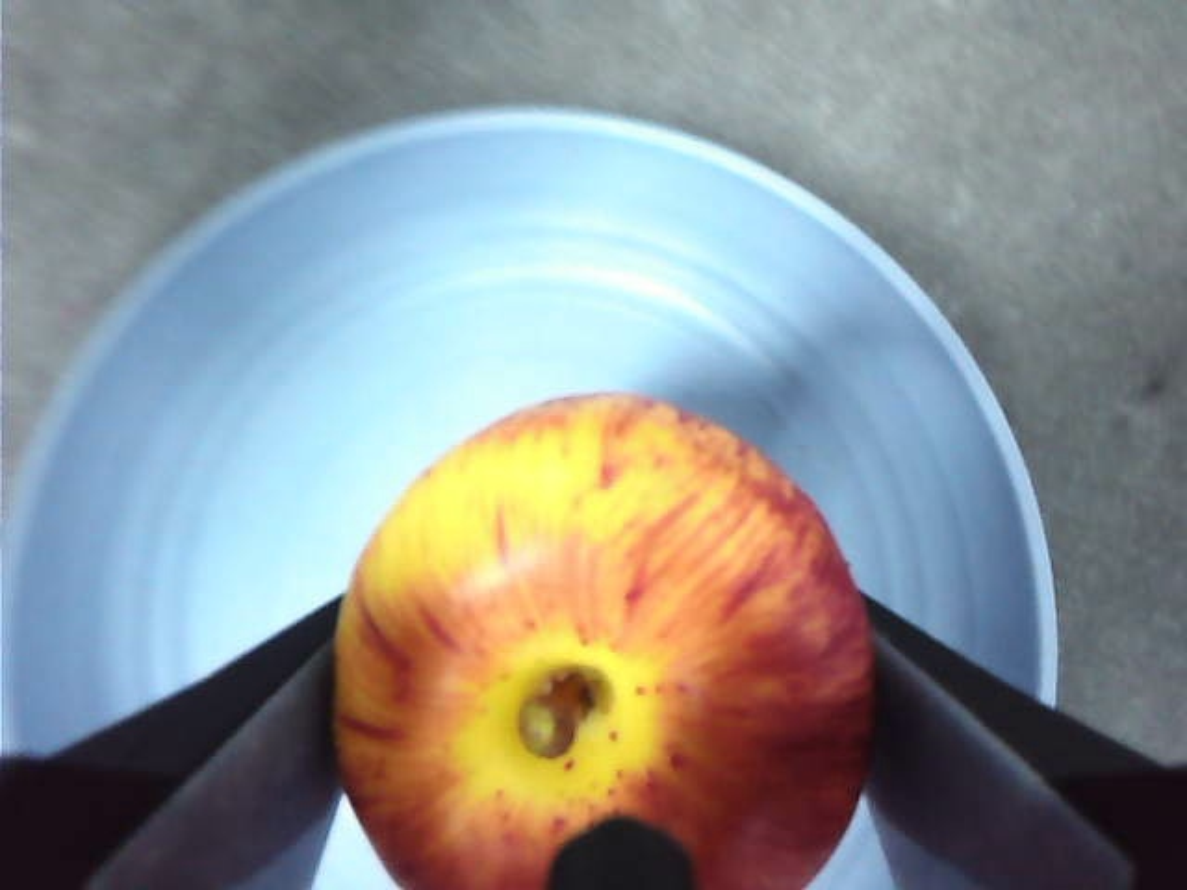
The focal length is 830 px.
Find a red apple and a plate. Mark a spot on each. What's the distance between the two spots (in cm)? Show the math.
Red apple: pixel (603, 612), depth ≈ 8.7 cm
Plate: pixel (442, 273), depth ≈ 19.2 cm
Difference in the image plane ≈ 6.8 cm
Depth difference = 19.2 - 8.7 = 10.5 cm
Total distance = √(difference in the image plane² + depth difference²) = √(6.8² + 10.5²) = 12.5 cm
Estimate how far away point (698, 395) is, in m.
0.18
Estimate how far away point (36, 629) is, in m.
0.17
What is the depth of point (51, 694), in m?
0.17
